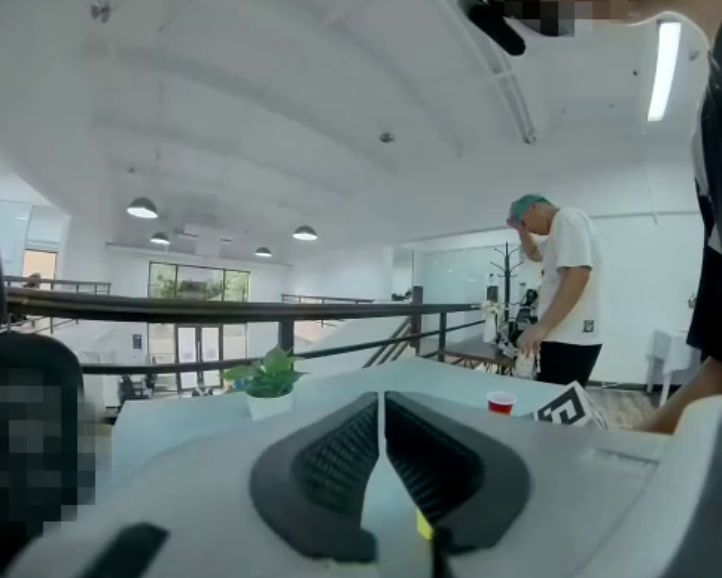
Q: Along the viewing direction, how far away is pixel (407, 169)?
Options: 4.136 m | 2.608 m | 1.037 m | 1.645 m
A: 4.136 m
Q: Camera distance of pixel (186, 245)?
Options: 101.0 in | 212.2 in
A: 212.2 in
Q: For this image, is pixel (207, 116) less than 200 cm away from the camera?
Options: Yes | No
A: No
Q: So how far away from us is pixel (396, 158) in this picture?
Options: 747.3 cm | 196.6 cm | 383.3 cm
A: 383.3 cm
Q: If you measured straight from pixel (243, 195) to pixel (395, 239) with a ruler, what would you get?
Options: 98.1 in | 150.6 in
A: 150.6 in
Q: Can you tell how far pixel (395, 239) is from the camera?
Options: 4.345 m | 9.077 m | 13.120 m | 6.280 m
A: 4.345 m
